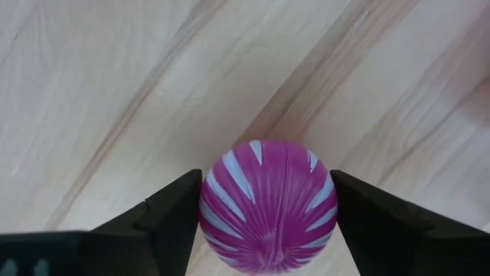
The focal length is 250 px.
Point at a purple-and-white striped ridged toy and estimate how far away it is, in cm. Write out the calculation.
Pixel: (268, 203)
Edges: (200, 207), (336, 207)
Size in the image = 336 - 200 = 136 px
True size ≈ 4.9 cm
Distance from the camera = focal length · true size / size in the image = 250 · 4.9 / 136 = 9.0 cm
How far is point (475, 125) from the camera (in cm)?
11.9
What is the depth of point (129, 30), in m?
0.098
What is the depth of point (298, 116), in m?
0.113
